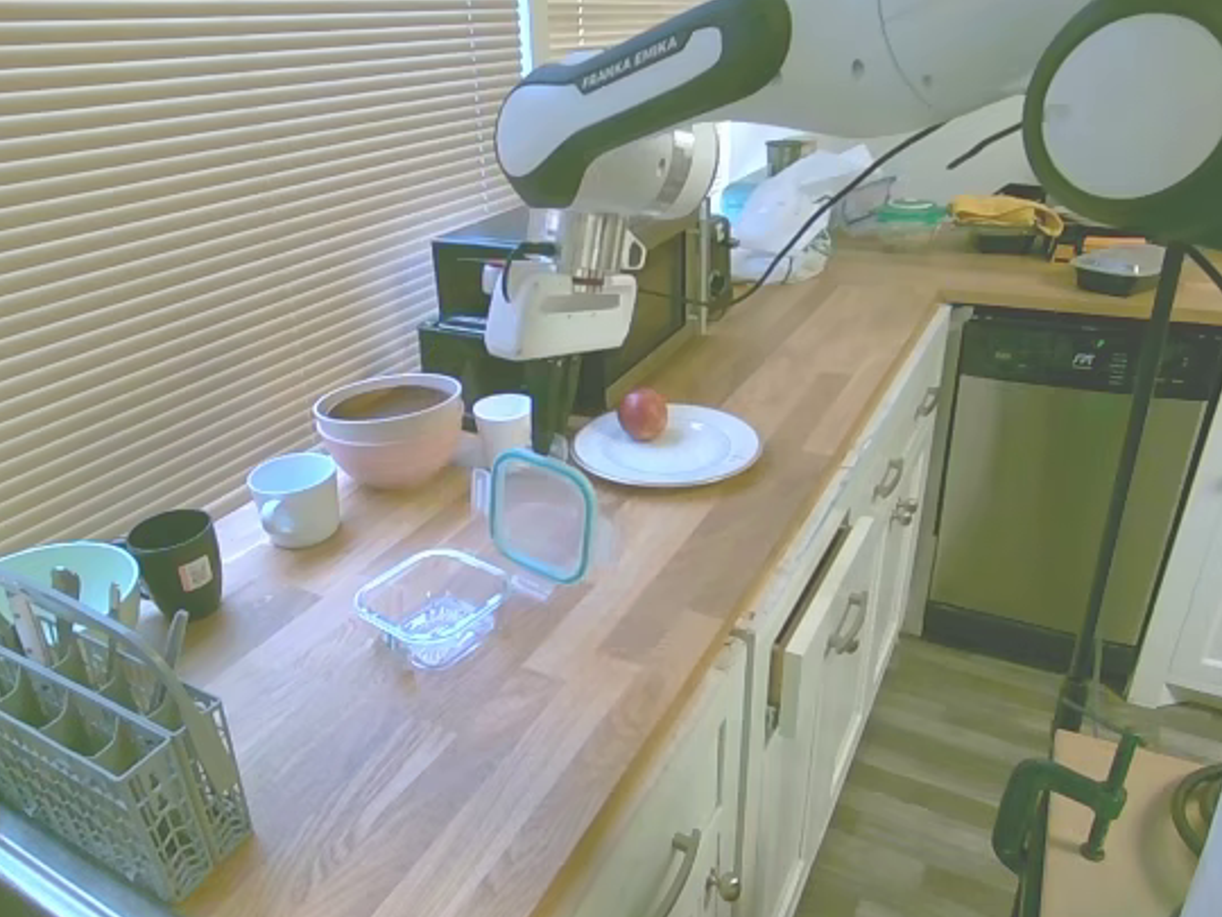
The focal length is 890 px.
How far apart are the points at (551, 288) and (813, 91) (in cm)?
29.9
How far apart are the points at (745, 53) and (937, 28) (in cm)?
10.1
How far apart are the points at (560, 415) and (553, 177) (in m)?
0.264
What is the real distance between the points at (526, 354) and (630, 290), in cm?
16.8
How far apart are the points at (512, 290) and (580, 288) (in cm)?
8.7
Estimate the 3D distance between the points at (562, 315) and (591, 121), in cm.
21.8
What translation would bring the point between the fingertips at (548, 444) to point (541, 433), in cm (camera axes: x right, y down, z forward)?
-0.6, -1.0, -1.2
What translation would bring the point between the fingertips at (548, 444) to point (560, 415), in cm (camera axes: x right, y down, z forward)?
1.1, -2.7, -1.8
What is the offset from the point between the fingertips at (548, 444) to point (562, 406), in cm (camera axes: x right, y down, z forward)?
1.3, -3.6, -1.5
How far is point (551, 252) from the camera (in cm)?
76.4
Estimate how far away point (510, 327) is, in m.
0.737
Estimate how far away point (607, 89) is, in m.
0.576
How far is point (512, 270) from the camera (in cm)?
72.9
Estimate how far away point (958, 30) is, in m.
0.441
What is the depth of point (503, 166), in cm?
65.4
